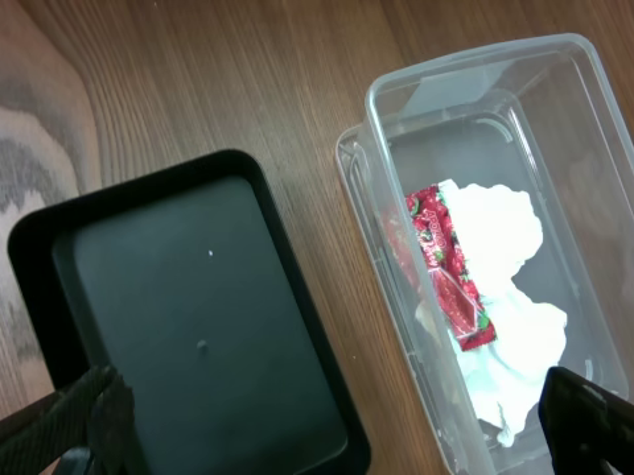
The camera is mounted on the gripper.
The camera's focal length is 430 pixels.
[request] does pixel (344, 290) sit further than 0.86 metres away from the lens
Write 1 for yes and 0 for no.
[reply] 0
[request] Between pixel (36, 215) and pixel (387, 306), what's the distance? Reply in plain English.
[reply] Straight line: 0.283 metres.
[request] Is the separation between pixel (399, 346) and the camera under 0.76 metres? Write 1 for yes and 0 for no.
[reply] 1
